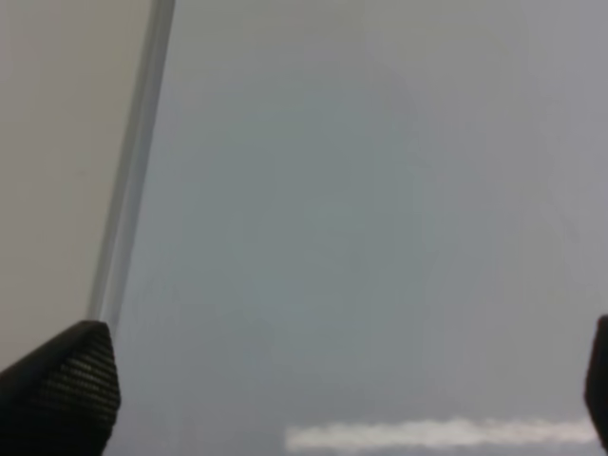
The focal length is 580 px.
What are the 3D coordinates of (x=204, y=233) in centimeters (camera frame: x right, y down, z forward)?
(-5.2, 0.4, 30.6)

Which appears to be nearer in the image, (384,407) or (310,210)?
(384,407)

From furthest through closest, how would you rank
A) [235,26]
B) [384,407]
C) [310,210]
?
[235,26], [310,210], [384,407]

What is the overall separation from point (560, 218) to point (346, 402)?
0.139m

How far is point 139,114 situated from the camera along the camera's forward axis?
1.111 feet

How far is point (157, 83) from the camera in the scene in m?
0.346

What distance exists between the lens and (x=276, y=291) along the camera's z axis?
0.289 m

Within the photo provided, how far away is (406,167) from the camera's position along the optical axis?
0.307m

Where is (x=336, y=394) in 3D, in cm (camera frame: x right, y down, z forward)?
(1.5, 7.8, 26.6)

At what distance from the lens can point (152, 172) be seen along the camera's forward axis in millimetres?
324

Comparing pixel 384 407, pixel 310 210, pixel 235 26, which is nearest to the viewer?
pixel 384 407

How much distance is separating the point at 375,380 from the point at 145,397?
0.354 feet

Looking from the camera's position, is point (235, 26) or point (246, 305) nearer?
point (246, 305)

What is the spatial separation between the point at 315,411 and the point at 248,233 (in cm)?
9.6

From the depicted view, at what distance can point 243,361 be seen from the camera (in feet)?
0.908

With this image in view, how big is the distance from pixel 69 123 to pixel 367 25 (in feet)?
0.599

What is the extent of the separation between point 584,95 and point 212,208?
0.209 m

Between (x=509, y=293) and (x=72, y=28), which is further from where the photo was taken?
(x=72, y=28)

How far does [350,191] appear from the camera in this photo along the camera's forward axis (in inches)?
12.04

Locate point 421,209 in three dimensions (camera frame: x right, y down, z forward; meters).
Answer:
(0.061, -0.008, 0.297)

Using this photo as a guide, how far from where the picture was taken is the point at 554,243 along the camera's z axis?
28.4 centimetres

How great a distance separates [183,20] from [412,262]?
20.8 centimetres

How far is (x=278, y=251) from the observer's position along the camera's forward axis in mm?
297
